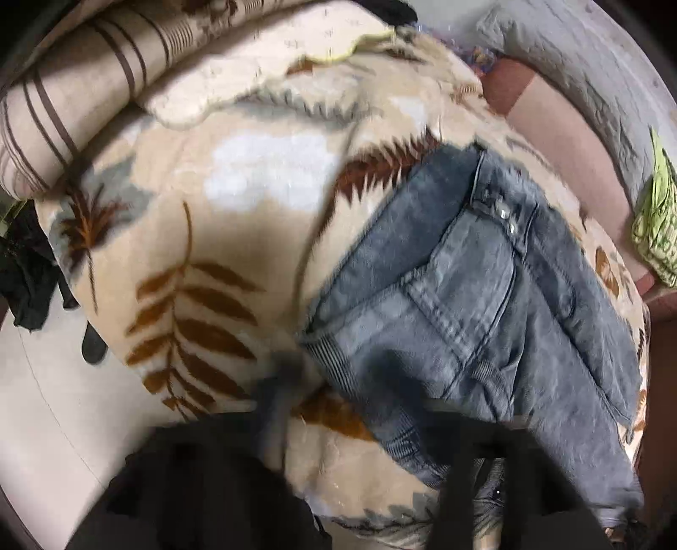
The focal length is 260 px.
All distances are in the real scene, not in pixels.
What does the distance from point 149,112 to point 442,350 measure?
0.30 meters

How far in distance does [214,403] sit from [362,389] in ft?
0.24

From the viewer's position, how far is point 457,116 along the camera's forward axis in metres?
0.28

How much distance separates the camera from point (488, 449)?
61 millimetres

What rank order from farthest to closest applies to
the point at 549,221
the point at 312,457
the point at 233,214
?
the point at 549,221
the point at 233,214
the point at 312,457

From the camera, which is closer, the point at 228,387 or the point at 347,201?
the point at 228,387

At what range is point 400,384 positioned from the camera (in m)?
0.11

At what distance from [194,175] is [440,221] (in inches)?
6.94

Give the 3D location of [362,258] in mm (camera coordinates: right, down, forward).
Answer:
(14, -18, 146)

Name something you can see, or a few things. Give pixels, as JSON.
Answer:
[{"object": "striped bolster", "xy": [64, 106]}]

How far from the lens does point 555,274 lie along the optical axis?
17.0cm

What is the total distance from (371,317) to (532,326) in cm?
11.7

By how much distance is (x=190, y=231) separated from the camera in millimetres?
132

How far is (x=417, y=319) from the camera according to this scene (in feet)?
0.44

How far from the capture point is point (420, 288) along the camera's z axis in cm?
14.3

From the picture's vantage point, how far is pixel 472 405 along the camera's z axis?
120mm

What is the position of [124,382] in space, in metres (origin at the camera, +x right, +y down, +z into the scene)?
(-0.129, 0.055, 0.110)

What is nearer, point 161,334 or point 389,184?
point 161,334
